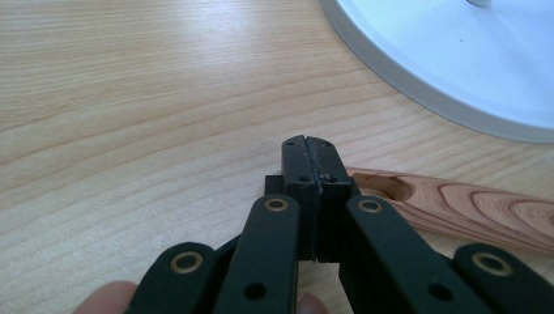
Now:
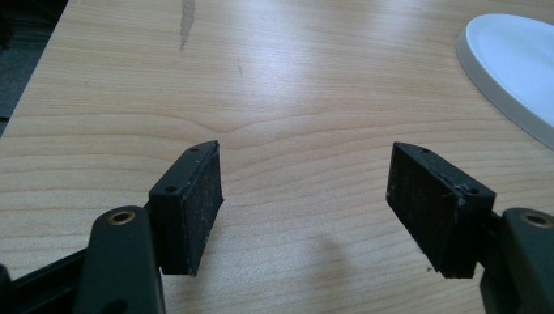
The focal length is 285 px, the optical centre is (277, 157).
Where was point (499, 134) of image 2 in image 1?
[348, 92]
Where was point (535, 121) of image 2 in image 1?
[392, 66]
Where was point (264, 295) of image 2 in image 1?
out of view
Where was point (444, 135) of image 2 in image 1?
[261, 111]
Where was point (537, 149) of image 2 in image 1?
[396, 106]
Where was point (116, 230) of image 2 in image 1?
on the gripper
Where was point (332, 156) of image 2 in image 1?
[50, 190]
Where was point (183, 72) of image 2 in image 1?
out of view
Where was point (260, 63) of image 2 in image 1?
out of view
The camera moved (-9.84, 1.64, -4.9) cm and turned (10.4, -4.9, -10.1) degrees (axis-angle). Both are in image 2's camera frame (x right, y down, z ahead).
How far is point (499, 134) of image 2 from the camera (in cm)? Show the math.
Match in image 1: (348, 92)
Lens distortion: small
Corrected for the turn = (348, 92) rotated by (-10.4, 4.9, 10.1) degrees = (379, 159)
Disparity in x = 379 − 499 = -120 px
Pixels from centre = 379 − 277 = 102 px
Depth = (focal length × move right − pixels from centre × move ahead) ÷ disparity = (285 × (-9.84) − 102 × (-4.9)) ÷ (-120) = (-2804.4 − (-499.8)) ÷ (-120) = -2304.6 ÷ (-120) = 19.2 cm
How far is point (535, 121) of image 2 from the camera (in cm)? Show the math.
Match in image 1: (392, 66)
Lens distortion: small
Corrected for the turn = (392, 66) rotated by (-10.4, 4.9, 10.1) degrees = (427, 141)
Disparity in x = 427 − 535 = -108 px
Pixels from centre = 427 − 277 = 150 px
Depth = (focal length × move right − pixels from centre × move ahead) ÷ disparity = (285 × (-9.84) − 150 × (-4.9)) ÷ (-108) = (-2804.4 − (-735)) ÷ (-108) = -2069.4 ÷ (-108) = 19.2 cm
